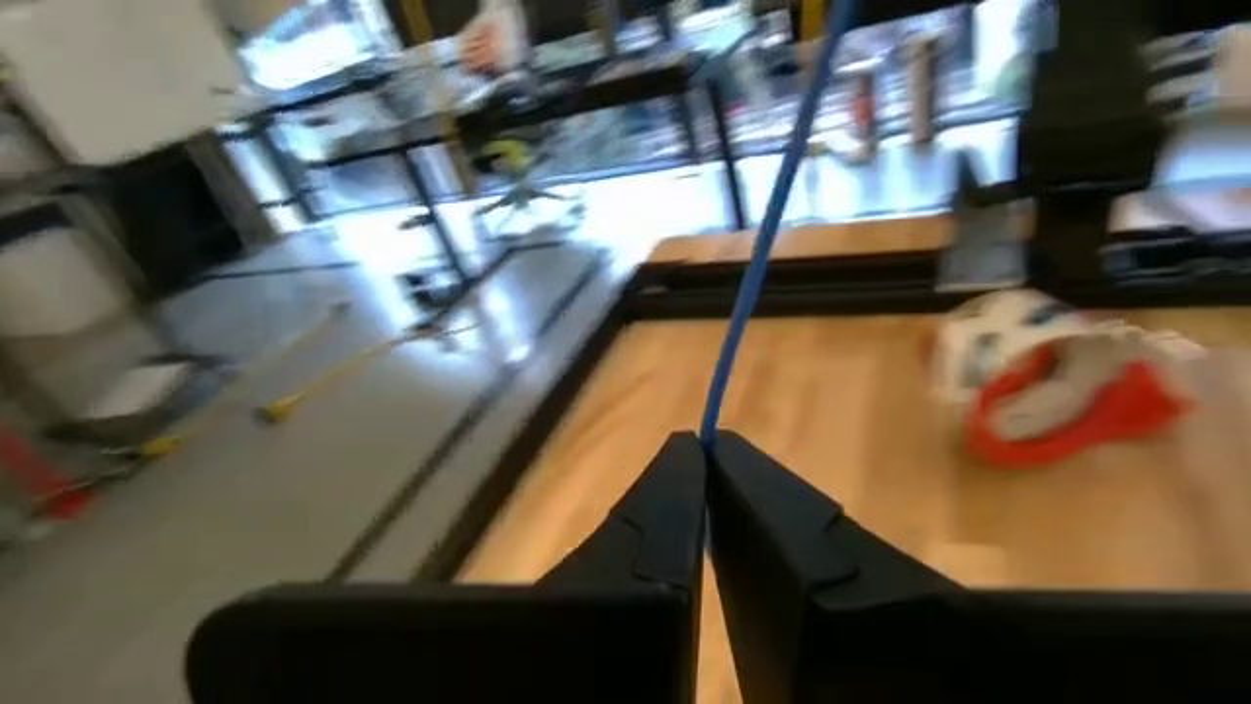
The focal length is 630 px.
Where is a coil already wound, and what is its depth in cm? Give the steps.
Pixel: (1058, 382)
Edge pixels: (933, 352), (1166, 425)
Span in the image = √((1166 − 933)² + (425 − 352)²) = 244 px
Actual span ≈ 12.9 cm
Depth = focal length × actual span ÷ span in the image = 630 × 12.9 ÷ 244 = 33.3 cm
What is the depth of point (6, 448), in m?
2.339
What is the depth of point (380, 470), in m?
1.991
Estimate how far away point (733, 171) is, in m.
2.106
